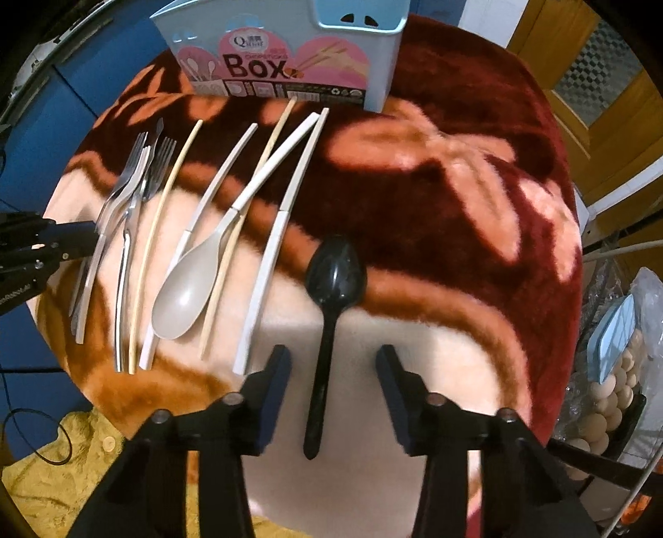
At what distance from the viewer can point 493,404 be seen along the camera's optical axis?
0.11m

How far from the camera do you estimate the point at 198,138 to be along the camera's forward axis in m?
0.15

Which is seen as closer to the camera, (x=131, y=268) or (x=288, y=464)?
(x=288, y=464)

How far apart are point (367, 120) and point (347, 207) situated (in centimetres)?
7.6

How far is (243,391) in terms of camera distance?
0.08m

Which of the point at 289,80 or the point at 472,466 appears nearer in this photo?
the point at 472,466

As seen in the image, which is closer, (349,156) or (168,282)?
(168,282)

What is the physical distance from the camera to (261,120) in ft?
0.49

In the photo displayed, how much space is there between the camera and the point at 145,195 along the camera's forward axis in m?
0.14

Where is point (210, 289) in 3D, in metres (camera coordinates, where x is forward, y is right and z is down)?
(0.124, -0.065, 0.001)

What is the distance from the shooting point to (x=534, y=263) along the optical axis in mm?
128

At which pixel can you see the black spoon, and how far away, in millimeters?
[333, 282], 118 millimeters

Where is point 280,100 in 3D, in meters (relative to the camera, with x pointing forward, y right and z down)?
(0.157, -0.041, -0.147)

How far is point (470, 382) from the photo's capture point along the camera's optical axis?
0.384 ft

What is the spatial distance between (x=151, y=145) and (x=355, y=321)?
212 millimetres

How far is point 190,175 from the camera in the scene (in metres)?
0.14

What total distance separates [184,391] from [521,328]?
20.2 cm

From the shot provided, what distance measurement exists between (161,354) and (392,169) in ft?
0.59
